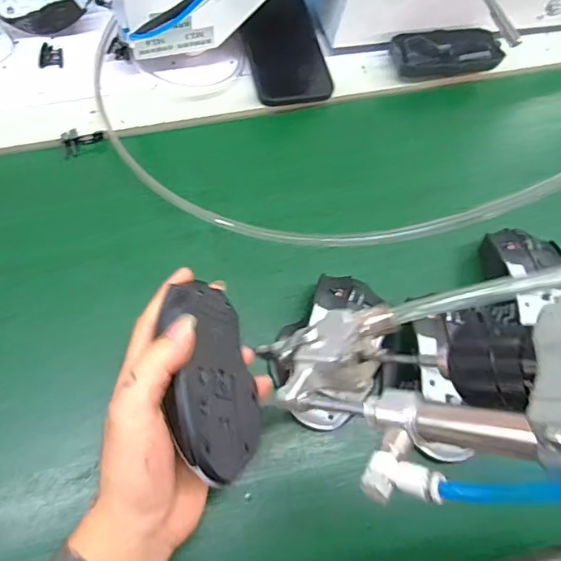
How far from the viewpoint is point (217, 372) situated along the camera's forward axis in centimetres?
30.8

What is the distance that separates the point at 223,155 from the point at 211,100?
4.63 inches

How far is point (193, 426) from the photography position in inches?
10.65

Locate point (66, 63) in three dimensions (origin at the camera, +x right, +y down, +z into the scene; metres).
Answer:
(-0.234, -0.237, 0.479)

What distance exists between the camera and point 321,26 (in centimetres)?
54.1

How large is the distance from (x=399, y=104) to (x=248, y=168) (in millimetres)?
204

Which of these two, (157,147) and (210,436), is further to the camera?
(157,147)

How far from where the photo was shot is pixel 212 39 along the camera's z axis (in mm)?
470

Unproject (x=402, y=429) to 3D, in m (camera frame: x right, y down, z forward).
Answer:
(0.036, 0.047, 0.179)

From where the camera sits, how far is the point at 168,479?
0.27 meters

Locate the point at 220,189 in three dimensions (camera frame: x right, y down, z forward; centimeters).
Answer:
(-8.2, -12.0, 62.4)

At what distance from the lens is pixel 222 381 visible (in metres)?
0.31

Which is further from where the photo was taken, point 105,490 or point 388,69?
point 388,69

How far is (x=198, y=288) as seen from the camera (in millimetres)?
314

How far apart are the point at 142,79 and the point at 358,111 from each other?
0.29 meters

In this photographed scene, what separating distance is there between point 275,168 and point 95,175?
0.27m

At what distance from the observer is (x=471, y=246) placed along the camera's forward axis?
465mm

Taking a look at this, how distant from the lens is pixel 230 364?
0.32 metres

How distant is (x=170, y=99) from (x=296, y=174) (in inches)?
8.85

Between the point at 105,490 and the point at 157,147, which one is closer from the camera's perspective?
the point at 105,490

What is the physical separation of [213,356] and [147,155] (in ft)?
1.07
